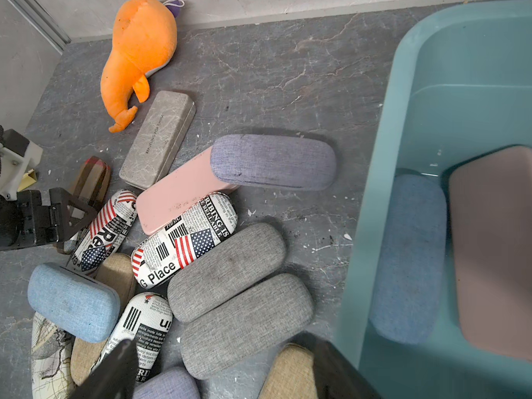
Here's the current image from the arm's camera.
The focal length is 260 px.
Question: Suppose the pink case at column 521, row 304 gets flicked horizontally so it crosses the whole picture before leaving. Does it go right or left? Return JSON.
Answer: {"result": "left"}

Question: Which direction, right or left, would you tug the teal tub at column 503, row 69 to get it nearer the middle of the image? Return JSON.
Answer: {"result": "left"}

